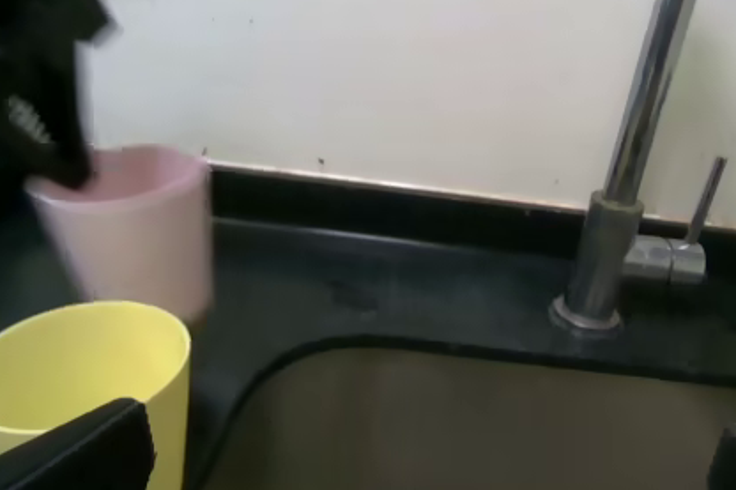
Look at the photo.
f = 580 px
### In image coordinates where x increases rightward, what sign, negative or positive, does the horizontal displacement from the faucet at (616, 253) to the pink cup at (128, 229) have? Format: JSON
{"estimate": "negative"}

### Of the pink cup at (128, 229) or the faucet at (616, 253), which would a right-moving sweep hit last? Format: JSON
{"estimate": "the faucet"}

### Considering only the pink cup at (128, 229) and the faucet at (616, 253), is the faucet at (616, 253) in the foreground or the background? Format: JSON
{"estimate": "the background"}

